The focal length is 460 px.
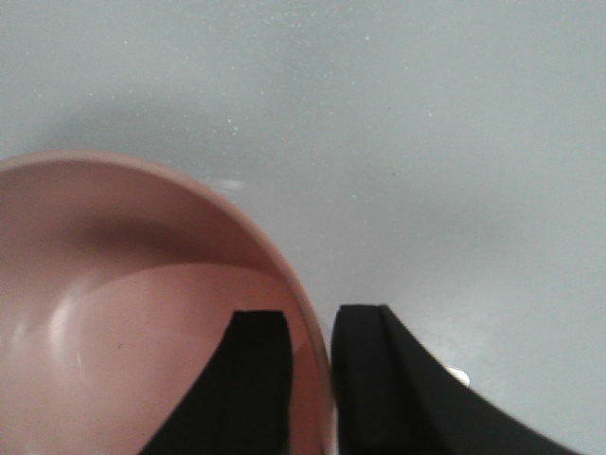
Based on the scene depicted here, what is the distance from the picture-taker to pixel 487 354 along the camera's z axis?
166 mm

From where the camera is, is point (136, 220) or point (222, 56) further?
point (222, 56)

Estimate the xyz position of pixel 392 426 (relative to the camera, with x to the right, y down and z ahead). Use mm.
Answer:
(14, 35, 78)

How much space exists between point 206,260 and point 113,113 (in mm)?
70

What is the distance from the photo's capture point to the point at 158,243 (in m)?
0.155

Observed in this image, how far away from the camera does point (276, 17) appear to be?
173 mm

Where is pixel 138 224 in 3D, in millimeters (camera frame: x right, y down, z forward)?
(-54, 2, 148)

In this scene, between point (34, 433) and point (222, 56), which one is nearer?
point (34, 433)

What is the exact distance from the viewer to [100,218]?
145 millimetres

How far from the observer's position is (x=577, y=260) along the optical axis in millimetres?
162

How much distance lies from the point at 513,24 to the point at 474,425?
0.478 feet

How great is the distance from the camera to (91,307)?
0.160 meters

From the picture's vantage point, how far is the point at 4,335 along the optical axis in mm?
148

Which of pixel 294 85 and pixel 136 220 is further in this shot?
pixel 294 85

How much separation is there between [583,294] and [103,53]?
0.196 meters

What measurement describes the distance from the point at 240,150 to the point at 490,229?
95mm

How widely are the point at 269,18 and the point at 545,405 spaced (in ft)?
0.558

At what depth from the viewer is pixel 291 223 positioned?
6.85 inches

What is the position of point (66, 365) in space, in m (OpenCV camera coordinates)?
(-0.080, 0.049, 0.156)

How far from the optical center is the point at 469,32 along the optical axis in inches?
6.53

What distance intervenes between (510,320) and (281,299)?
0.081 metres
